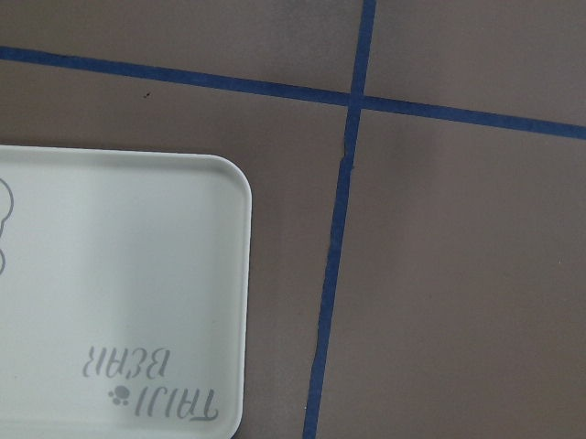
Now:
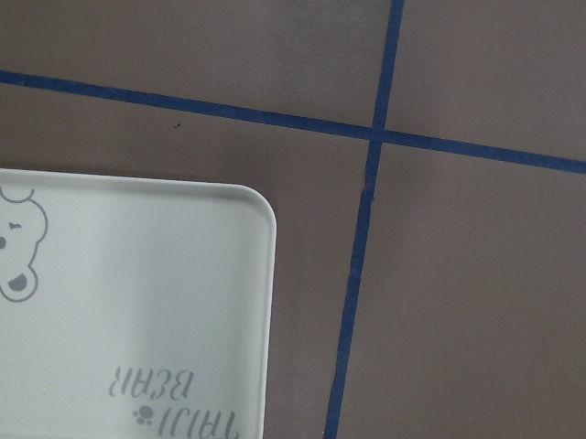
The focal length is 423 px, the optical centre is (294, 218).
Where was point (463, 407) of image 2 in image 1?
[448, 380]
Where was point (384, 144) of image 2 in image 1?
[363, 111]
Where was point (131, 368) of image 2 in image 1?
[105, 347]
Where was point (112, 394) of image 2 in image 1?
[86, 375]
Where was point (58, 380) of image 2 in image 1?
[30, 362]
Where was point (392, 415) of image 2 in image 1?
[375, 390]
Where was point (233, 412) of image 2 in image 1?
[211, 390]
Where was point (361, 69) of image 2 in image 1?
[338, 31]
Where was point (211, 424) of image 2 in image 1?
[190, 403]
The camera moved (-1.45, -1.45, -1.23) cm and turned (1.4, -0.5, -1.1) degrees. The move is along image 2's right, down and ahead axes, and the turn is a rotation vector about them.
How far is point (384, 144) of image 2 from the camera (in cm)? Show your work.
Match in image 1: (363, 111)
Lens distortion: small
With the camera's turn undone = (363, 111) rotated by (-1.4, 0.5, 1.1) degrees = (368, 123)
Disparity in y = 123 - 144 = -21 px
Pixels from centre = 123 - 218 = -95 px
Depth = (focal length * move down - pixels from centre * move ahead) / disparity = (423 * (-1.45) - (-95) * (-1.23)) / (-21) = (-613.35 - 116.85) / (-21) = -730.2 / (-21) = 34.8 cm
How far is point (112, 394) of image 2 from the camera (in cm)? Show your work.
Match in image 1: (86, 375)
Lens distortion: small
With the camera's turn undone = (86, 375) rotated by (-1.4, 0.5, 1.1) degrees = (86, 382)
Disparity in x = 86 - 112 = -26 px
Pixels from centre = 86 - 294 = -208 px
Depth = (focal length * move right - pixels from centre * move ahead) / disparity = (423 * (-1.45) - (-208) * (-1.23)) / (-26) = (-613.35 - 255.84) / (-26) = -869.19 / (-26) = 33.4 cm
